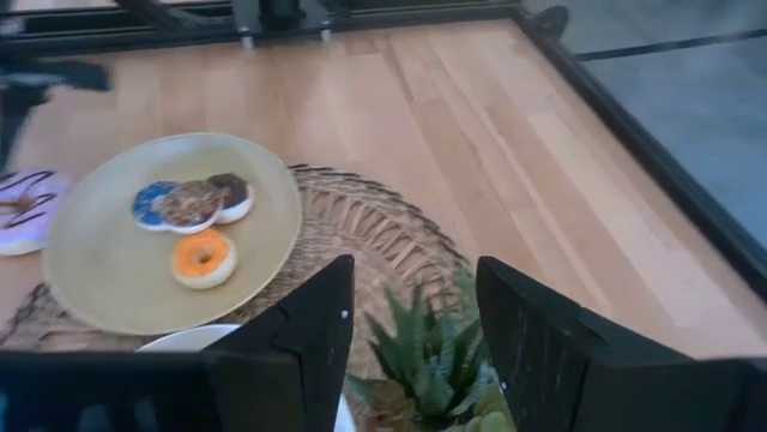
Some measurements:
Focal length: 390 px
Question: Cutting the print down the middle and keeping only the right piece, would you still have most of the orange donut at column 200, row 259?
Answer: no

Question: If the orange donut at column 200, row 259 were turned to face toward the green sprig at column 426, row 359, which way would it face in the image, left or right?
Answer: right

